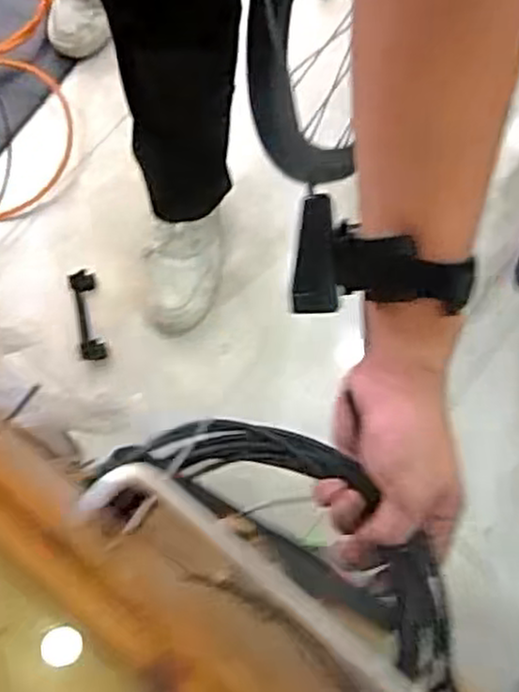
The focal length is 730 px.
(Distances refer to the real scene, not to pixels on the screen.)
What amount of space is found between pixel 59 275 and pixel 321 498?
0.70 metres

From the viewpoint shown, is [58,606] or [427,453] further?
[427,453]

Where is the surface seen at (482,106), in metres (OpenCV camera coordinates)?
(0.109, -0.117, 0.355)

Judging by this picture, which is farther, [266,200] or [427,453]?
[266,200]

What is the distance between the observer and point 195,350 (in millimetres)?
1039

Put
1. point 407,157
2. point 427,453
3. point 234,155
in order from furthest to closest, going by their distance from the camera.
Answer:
point 234,155
point 427,453
point 407,157

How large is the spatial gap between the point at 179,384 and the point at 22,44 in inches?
23.86

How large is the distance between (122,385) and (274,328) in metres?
0.23

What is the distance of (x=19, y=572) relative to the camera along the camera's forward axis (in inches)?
7.41

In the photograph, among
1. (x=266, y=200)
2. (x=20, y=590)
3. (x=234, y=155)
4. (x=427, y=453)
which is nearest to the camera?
(x=20, y=590)

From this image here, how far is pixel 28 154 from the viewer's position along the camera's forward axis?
42.51 inches

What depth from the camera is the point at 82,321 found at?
1.01 meters

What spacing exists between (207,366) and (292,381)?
0.400 ft

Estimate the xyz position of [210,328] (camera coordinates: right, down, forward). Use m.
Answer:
(-0.071, -0.026, 1.054)

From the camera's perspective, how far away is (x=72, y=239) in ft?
3.43

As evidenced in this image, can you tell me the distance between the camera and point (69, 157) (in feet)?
3.54

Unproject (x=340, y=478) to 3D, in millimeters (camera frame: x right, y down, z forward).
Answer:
(47, 77, 431)

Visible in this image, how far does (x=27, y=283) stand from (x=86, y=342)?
0.13 m

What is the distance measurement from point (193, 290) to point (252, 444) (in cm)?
55.8

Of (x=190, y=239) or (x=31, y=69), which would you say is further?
(x=31, y=69)

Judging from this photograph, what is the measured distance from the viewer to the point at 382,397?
0.41m

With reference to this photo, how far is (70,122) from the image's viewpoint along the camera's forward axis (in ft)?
3.56

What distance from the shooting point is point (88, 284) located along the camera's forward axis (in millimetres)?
1030
